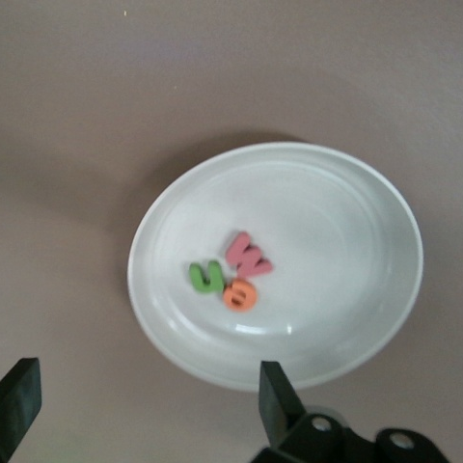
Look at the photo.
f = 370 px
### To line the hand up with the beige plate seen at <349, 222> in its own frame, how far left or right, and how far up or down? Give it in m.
0.129 m to the right and 0.056 m up.

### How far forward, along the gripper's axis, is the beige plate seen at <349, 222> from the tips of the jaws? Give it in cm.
9.5 cm.

